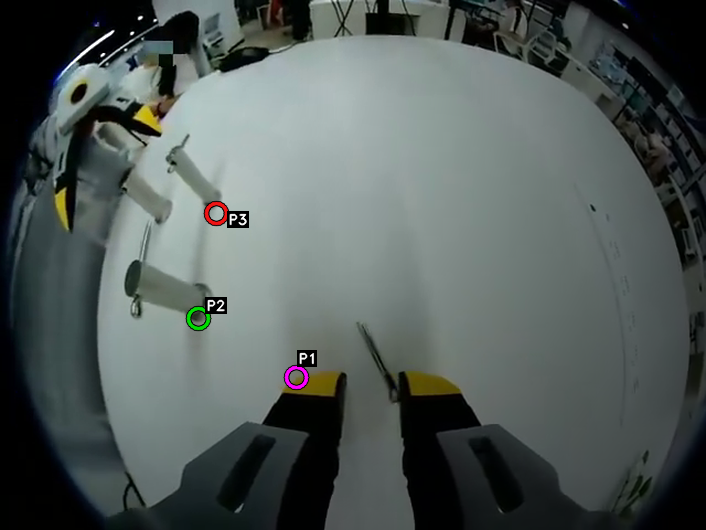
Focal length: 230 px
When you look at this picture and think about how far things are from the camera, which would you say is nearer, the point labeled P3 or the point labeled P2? The point labeled P2.
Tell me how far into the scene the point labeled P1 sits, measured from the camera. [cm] 12.1 cm.
